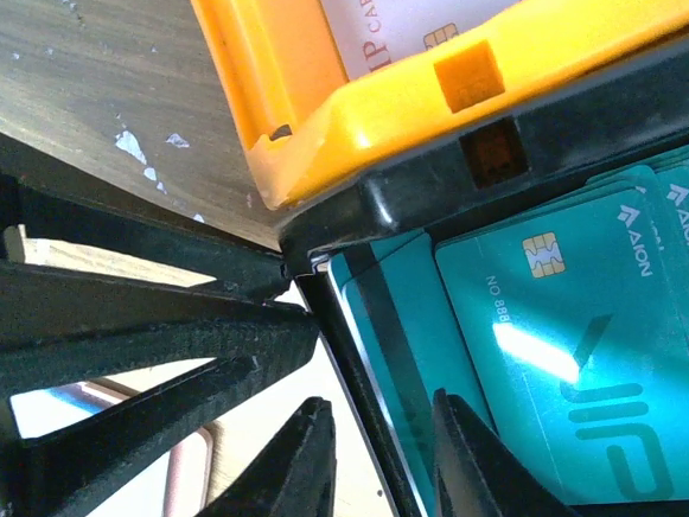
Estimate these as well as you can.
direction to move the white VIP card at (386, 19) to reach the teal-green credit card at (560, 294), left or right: right
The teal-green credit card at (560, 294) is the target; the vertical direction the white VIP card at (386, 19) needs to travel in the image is down.
